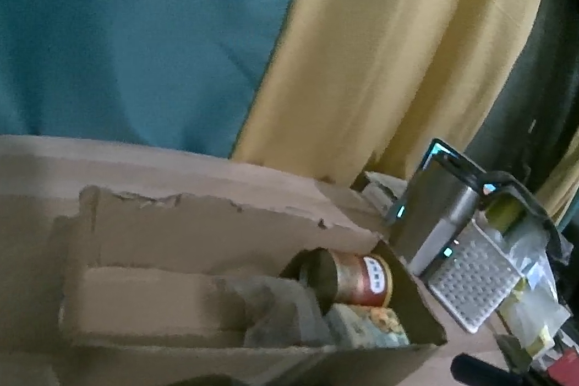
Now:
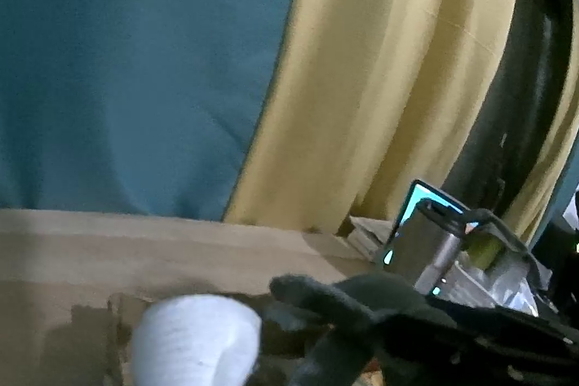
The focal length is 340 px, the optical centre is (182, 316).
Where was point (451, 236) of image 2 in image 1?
[469, 189]
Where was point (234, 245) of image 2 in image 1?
[240, 181]
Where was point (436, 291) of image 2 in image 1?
[448, 251]
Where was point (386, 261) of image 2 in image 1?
[398, 215]
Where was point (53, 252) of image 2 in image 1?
[50, 173]
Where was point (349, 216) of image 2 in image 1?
[365, 171]
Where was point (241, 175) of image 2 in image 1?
[251, 113]
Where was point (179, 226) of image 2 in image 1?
[184, 159]
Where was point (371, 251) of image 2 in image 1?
[386, 206]
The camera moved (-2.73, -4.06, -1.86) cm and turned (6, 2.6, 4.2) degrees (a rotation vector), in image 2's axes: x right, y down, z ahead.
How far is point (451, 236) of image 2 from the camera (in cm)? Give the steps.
Match in image 1: (469, 189)
Lens distortion: too large to triangulate
Depth by eye ≈ 31.9 cm
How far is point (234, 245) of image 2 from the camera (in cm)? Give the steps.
Match in image 1: (240, 181)
Lens distortion: too large to triangulate
Depth by eye ≈ 46.6 cm
